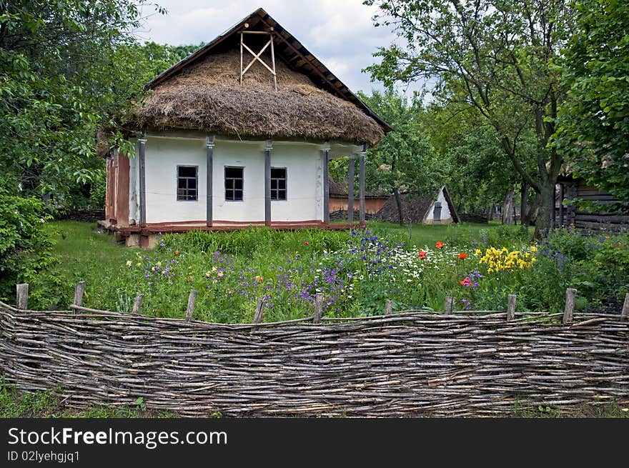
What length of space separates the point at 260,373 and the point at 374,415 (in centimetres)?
93

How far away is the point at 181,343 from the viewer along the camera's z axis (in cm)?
377

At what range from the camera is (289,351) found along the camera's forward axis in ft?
12.2

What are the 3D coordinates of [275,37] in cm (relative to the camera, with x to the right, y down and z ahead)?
(-116, -586, 1475)

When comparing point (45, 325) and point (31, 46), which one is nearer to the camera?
point (45, 325)

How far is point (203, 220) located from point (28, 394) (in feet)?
33.4

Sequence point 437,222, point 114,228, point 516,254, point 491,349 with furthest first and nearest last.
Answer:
1. point 437,222
2. point 114,228
3. point 516,254
4. point 491,349

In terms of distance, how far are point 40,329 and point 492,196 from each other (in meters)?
33.0

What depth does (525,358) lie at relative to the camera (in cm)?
379

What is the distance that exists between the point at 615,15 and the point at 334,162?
87.1ft

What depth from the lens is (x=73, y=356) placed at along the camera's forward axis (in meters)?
3.94

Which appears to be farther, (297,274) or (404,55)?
(404,55)

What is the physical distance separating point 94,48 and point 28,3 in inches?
49.3

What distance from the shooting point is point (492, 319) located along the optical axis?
3.77 metres

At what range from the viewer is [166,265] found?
245 inches

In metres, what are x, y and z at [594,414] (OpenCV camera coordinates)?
(2.17, 1.40, 3.84)

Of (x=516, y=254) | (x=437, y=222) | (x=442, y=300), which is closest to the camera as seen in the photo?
(x=442, y=300)

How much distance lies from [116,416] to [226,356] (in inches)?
38.6

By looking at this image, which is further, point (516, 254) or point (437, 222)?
point (437, 222)

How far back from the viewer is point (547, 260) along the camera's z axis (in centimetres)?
551

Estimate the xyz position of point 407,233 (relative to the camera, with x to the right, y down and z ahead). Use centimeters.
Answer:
(280, -2, 1497)

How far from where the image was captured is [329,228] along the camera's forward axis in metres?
14.5

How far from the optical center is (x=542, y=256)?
5.74 metres
